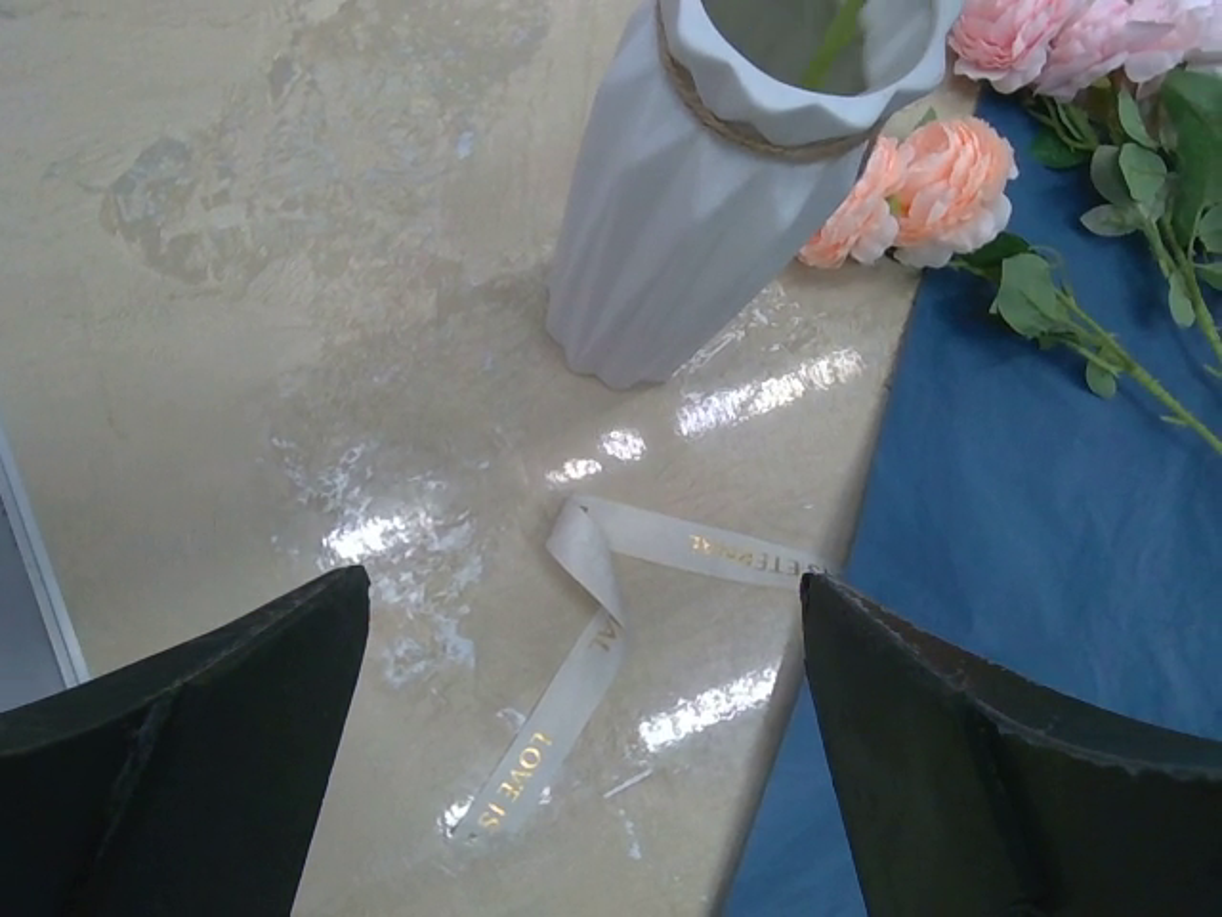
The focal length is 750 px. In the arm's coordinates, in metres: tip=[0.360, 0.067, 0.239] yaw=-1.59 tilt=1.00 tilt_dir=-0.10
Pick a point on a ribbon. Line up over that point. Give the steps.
Ribbon: at (592, 530)
Spot straight below the gripper: (542, 583)
Error right in the picture ≈ 0.023 m
Error up in the picture ≈ 0.025 m
Picture right, in the arm's axes = (cos(yaw), sin(yaw)) = (cos(-1.59), sin(-1.59)) = (-0.019, -1.000)
Picture up, in the arm's axes = (-sin(yaw), cos(yaw)) = (1.000, -0.019)
Move = error right * picture right + error up * picture up = 0.023 * (-0.019, -1.000) + 0.025 * (1.000, -0.019) = (0.025, -0.023) m
New position = tip + move = (0.360, 0.067) + (0.025, -0.023) = (0.385, 0.044) m
Length of the move = sqrt(0.025^2 + (-0.023)^2) = 0.034 m
Lined up already (within 0.02 m)? 0.034 >= 0.02, so no
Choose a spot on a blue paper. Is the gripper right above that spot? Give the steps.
Blue paper: at (1041, 526)
Spot straight below the gripper: (542, 583)
Error right in the picture ≈ 0.281 m
Error up in the picture ≈ 0.033 m
Picture right, in the arm's axes = (cos(yaw), sin(yaw)) = (cos(-1.59), sin(-1.59)) = (-0.019, -1.000)
Picture up, in the arm's axes = (-sin(yaw), cos(yaw)) = (1.000, -0.019)
Move = error right * picture right + error up * picture up = 0.281 * (-0.019, -1.000) + 0.033 * (1.000, -0.019) = (0.028, -0.282) m
New position = tip + move = (0.360, 0.067) + (0.028, -0.282) = (0.388, -0.215) m
Length of the move = sqrt(0.028^2 + (-0.282)^2) = 0.283 m
Lined up (within 0.02 m)? 0.283 >= 0.02, so no
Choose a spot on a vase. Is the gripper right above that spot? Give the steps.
Vase: at (715, 163)
Spot straight below the gripper: (542, 583)
Error right in the picture ≈ 0.033 m
Error up in the picture ≈ 0.104 m
Picture right, in the arm's axes = (cos(yaw), sin(yaw)) = (cos(-1.59), sin(-1.59)) = (-0.019, -1.000)
Picture up, in the arm's axes = (-sin(yaw), cos(yaw)) = (1.000, -0.019)
Move = error right * picture right + error up * picture up = 0.033 * (-0.019, -1.000) + 0.104 * (1.000, -0.019) = (0.103, -0.035) m
New position = tip + move = (0.360, 0.067) + (0.103, -0.035) = (0.463, 0.032) m
Length of the move = sqrt(0.103^2 + (-0.035)^2) = 0.109 m
Lined up (within 0.02 m)? 0.109 >= 0.02, so no
